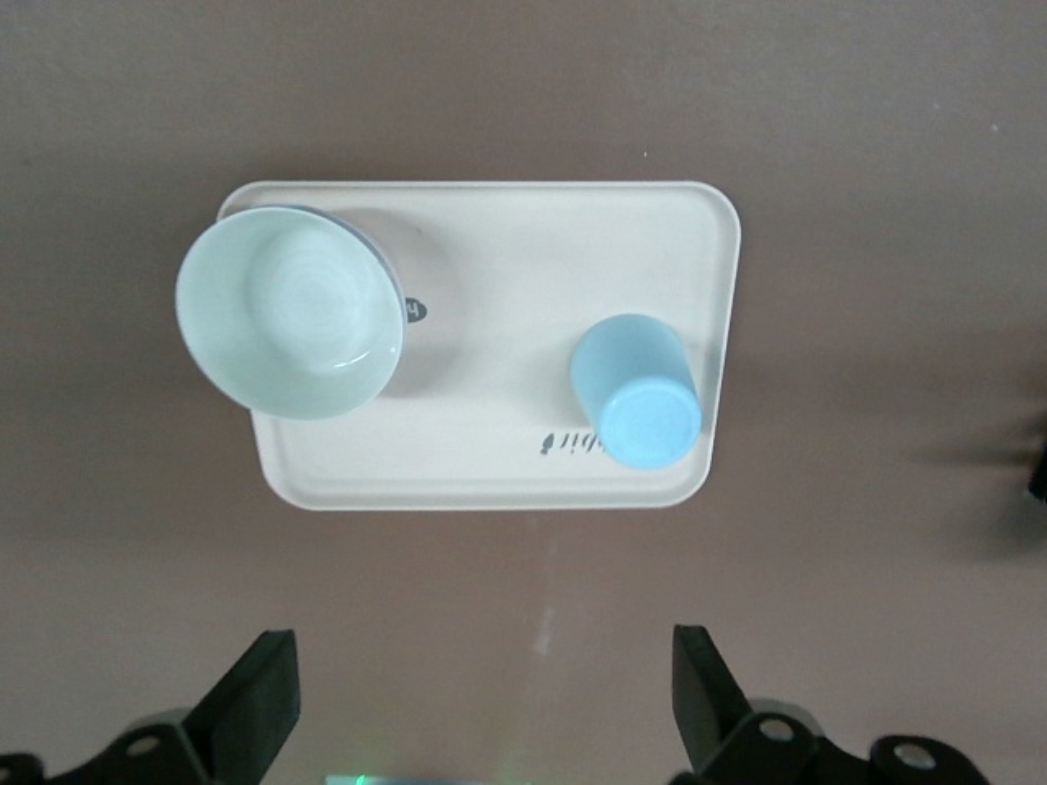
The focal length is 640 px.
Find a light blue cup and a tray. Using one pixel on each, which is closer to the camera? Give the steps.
Light blue cup: pixel (630, 375), depth: about 33.1 cm
Tray: pixel (511, 269), depth: about 38.3 cm
Depths: 33.1 < 38.3
Closer: light blue cup
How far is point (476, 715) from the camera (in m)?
0.54
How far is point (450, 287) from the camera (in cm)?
38.7
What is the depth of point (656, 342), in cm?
36.7
